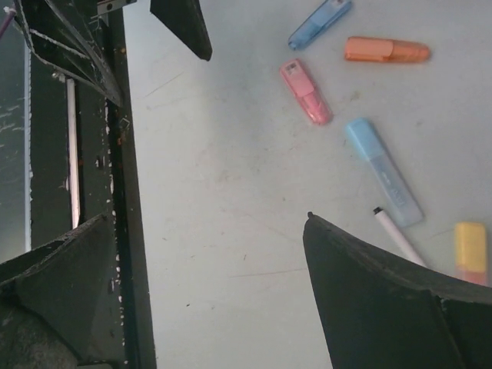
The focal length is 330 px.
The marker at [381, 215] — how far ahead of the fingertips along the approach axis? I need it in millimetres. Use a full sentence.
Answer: Ignoring sideways offset, the marker at [381, 215] is ahead of the fingertips along the gripper's axis by 100 millimetres.
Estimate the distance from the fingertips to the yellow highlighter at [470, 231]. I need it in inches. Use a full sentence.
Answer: The gap between the jaw tips and the yellow highlighter at [470, 231] is about 11.2 inches.
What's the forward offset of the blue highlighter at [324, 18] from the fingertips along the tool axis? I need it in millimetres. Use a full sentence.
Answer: Only counting the approach direction, the blue highlighter at [324, 18] is forward of the fingertip plane by 308 millimetres.
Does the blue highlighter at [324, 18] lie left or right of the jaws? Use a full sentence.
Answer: With the gripper as reference, the blue highlighter at [324, 18] sits to the right.
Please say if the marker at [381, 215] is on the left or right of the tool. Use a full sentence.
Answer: To center on the marker at [381, 215], the arm must translate right.
